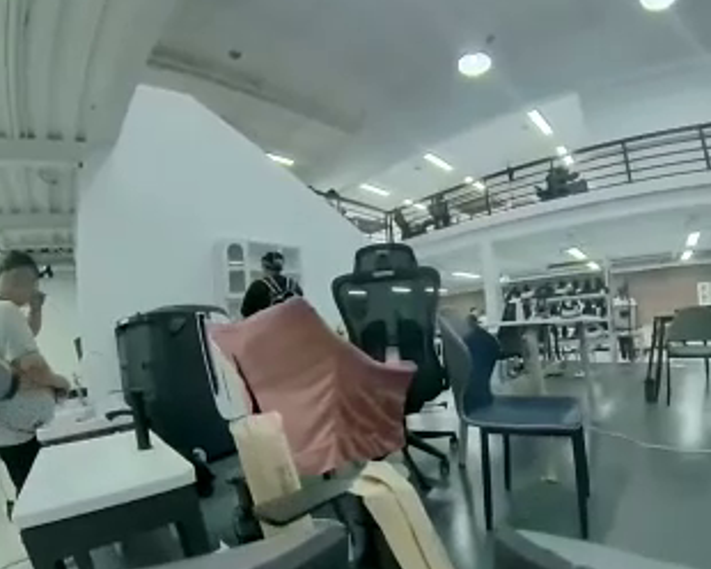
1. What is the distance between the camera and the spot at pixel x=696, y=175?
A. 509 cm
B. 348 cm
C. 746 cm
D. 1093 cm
B
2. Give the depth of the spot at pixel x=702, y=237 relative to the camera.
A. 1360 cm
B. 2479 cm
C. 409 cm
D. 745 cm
C
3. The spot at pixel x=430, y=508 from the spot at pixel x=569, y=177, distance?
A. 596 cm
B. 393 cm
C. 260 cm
A
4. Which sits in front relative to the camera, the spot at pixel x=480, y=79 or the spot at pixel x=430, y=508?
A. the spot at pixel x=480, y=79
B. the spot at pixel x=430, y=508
B
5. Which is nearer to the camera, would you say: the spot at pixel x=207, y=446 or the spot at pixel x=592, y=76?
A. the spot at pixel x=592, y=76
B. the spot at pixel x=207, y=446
B
